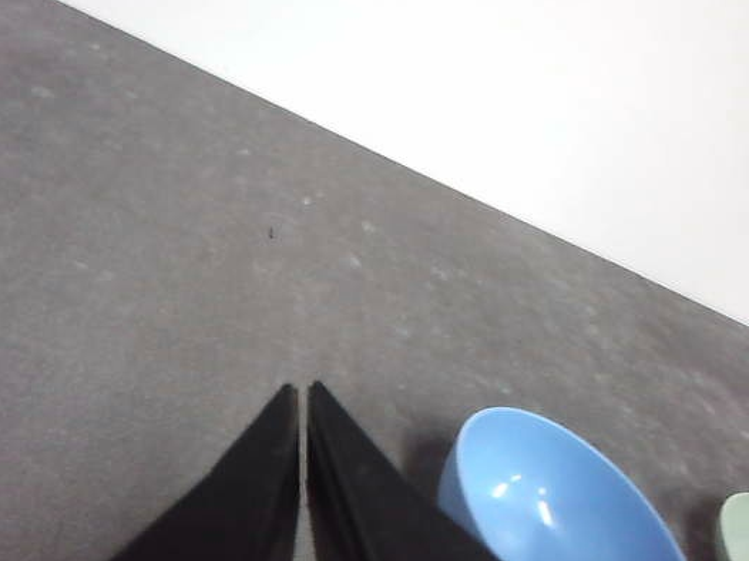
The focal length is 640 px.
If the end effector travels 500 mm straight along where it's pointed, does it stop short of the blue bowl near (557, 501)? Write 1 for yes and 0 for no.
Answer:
0
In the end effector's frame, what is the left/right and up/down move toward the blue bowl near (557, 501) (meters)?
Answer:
right: 0.144 m, down: 0.196 m
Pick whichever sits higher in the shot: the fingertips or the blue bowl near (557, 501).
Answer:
the fingertips
